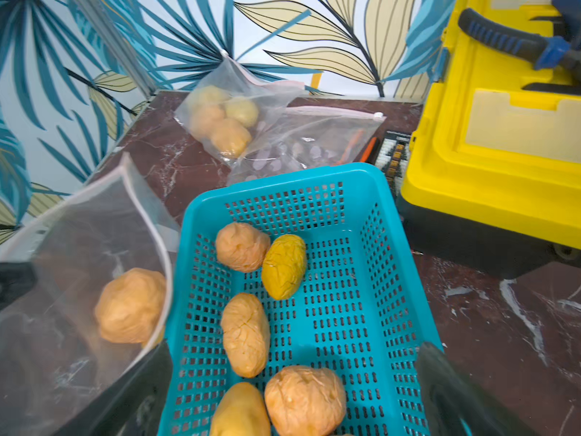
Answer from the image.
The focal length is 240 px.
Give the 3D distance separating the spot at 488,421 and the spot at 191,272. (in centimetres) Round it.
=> They're about 29 cm apart.
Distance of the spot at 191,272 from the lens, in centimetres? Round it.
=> It's roughly 30 cm from the lens.
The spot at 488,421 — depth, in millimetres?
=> Maybe 62 mm.
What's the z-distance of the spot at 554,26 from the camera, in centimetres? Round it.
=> Looks like 25 cm.
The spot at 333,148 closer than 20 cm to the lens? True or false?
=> false
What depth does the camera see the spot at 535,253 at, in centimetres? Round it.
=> 22 cm, roughly.
